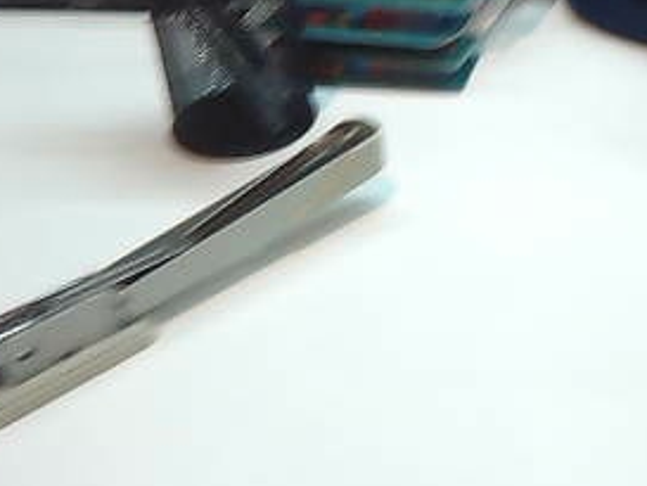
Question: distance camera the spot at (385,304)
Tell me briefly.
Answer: That's 488 millimetres.

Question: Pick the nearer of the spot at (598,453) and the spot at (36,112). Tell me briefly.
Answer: The spot at (598,453) is the nearer one.

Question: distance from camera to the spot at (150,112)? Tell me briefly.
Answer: The spot at (150,112) sits about 668 millimetres away.

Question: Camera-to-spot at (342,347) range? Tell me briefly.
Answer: About 471 millimetres from the camera.

